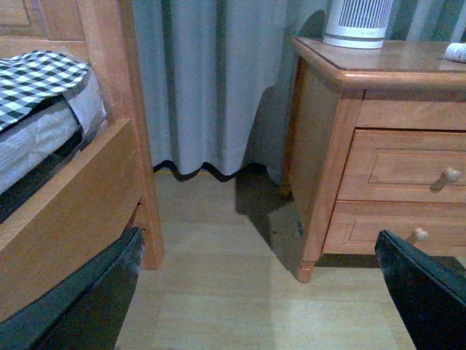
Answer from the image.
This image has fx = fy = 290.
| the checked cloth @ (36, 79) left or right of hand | left |
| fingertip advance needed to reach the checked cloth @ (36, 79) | 30.0 centimeters |
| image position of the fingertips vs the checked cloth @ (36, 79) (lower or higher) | lower |
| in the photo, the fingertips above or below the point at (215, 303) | above |
